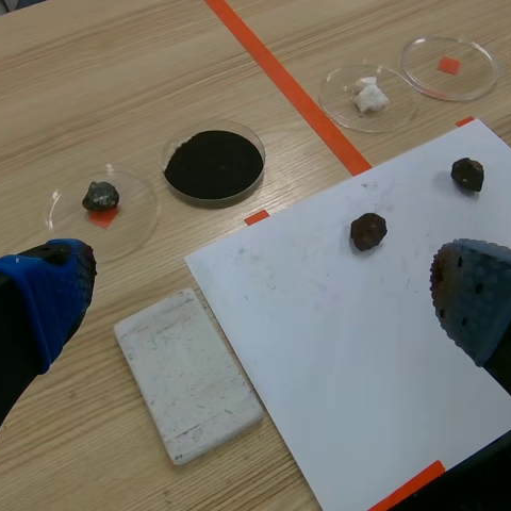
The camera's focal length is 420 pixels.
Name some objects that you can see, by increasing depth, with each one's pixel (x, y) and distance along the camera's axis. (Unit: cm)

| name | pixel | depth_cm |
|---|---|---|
| white chunk | [195, 393] | 26.2 |
| brown rock | [367, 231] | 30.9 |
| brown rock | [468, 174] | 33.1 |
| dark gray rock | [100, 196] | 33.8 |
| clear petri dish | [135, 220] | 34.0 |
| clear petri dish | [232, 171] | 35.6 |
| black powder | [210, 164] | 36.1 |
| white chunk | [371, 98] | 37.7 |
| white chunk | [364, 82] | 38.7 |
| clear petri dish | [336, 94] | 39.9 |
| clear petri dish | [438, 67] | 41.2 |

